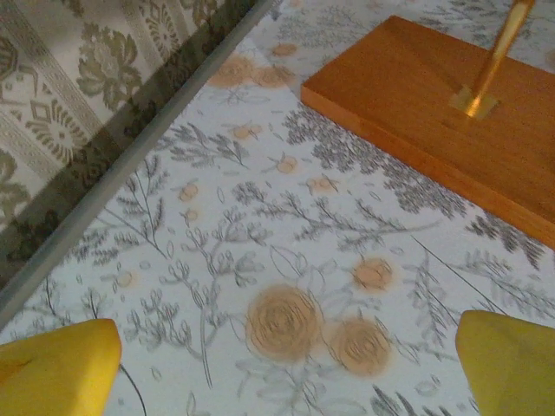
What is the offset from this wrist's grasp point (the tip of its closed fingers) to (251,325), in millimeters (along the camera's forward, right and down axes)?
(86, -17, 28)

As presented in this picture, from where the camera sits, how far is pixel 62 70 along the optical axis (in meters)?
0.251

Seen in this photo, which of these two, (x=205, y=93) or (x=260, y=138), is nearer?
(x=260, y=138)

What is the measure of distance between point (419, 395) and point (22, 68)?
31.0 cm

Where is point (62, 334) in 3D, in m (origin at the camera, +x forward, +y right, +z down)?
(0.082, -0.053, 0.031)

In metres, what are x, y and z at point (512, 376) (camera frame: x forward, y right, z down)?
(0.073, 0.050, 0.037)

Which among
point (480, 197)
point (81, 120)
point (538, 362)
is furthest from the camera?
point (81, 120)

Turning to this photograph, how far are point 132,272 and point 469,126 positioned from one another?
233 millimetres

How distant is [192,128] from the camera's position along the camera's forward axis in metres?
0.265

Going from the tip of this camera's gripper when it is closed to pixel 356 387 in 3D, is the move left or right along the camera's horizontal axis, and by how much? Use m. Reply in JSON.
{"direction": "right", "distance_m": 0.035}

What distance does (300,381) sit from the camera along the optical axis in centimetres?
16.4

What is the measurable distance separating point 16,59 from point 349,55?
0.774ft

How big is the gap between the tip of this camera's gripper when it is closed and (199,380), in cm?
10.0

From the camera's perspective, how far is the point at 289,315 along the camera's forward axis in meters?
0.181

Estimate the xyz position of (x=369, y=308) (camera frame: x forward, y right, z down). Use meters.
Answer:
(0.179, 0.048, 0.053)

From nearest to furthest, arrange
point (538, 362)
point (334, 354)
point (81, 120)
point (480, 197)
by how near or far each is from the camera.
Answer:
point (538, 362) < point (334, 354) < point (480, 197) < point (81, 120)

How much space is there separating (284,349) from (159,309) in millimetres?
74

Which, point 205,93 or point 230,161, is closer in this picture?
point 230,161

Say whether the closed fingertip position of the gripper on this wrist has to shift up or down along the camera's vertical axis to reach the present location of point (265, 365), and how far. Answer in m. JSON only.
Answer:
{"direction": "down", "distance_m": 0.044}

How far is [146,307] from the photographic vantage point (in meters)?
0.190

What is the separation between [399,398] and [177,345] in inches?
4.46

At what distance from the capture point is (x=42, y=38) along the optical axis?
0.762 ft

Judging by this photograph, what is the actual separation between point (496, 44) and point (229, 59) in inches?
8.34

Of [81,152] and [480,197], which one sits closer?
[480,197]

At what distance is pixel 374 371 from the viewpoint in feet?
0.535

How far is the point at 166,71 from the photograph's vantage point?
34.5 cm

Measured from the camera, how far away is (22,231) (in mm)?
260
